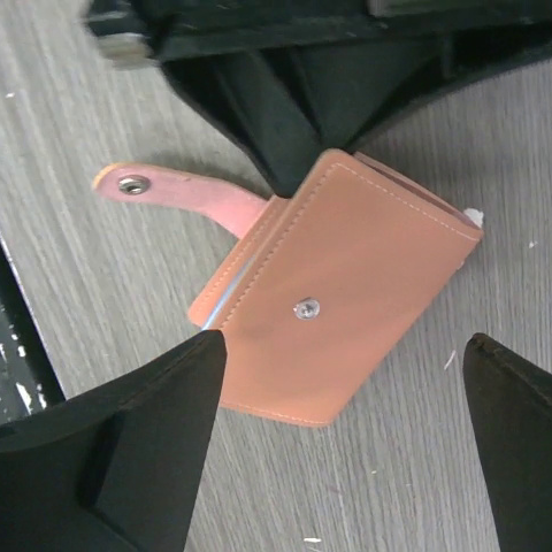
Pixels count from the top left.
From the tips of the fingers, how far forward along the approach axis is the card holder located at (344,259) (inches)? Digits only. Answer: 1.1
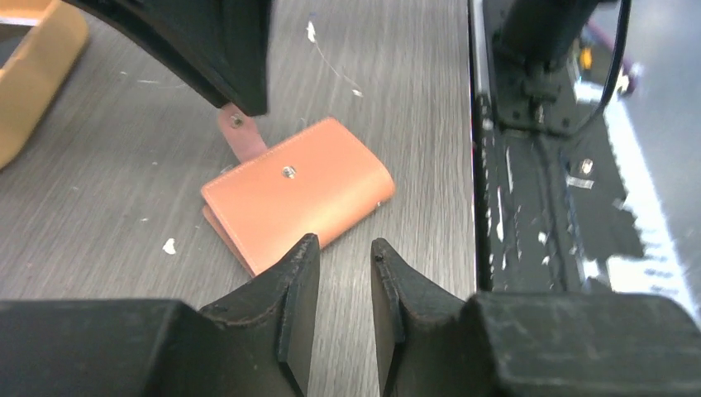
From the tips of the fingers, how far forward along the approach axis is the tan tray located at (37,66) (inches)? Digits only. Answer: 6.0
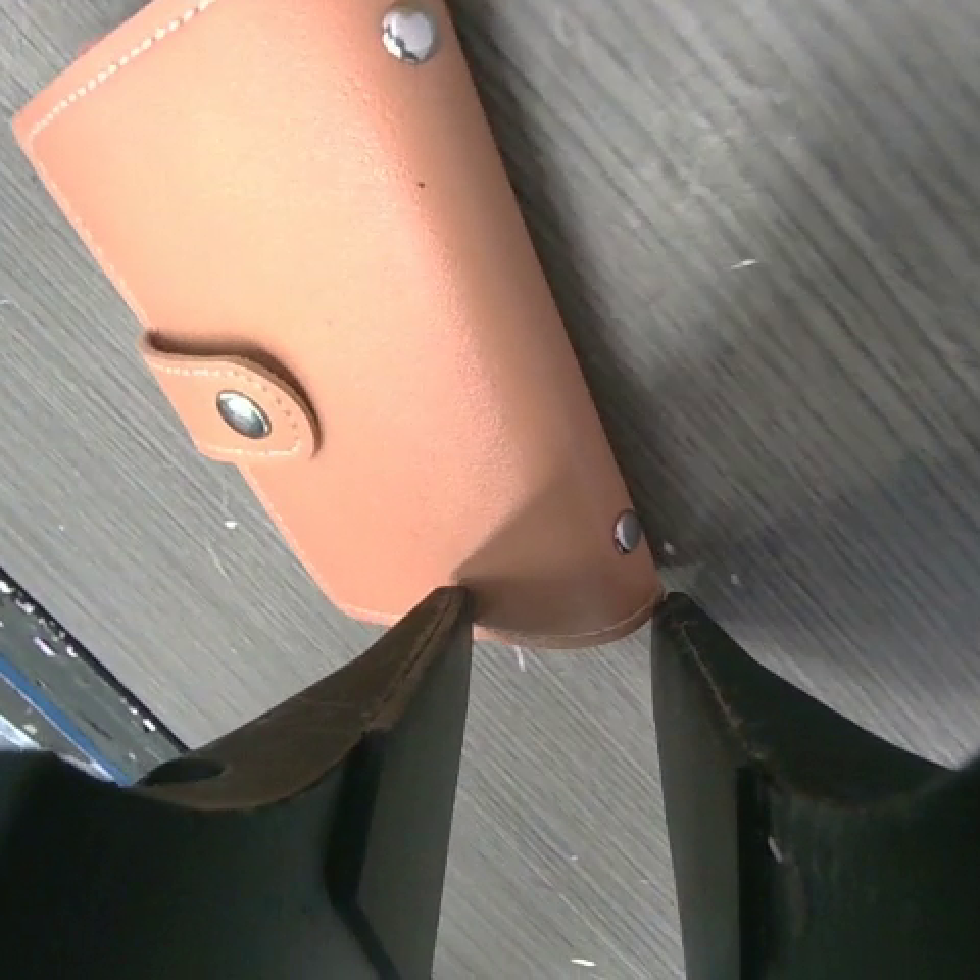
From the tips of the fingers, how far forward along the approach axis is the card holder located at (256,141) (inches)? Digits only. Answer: 0.9
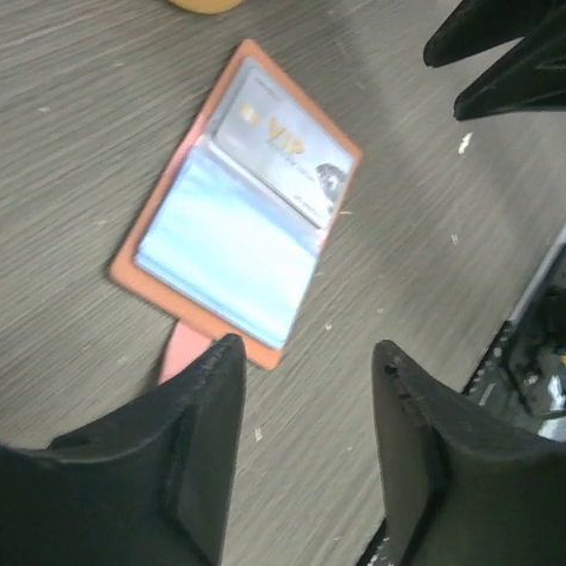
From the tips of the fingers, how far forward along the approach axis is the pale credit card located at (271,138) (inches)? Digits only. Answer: 6.5
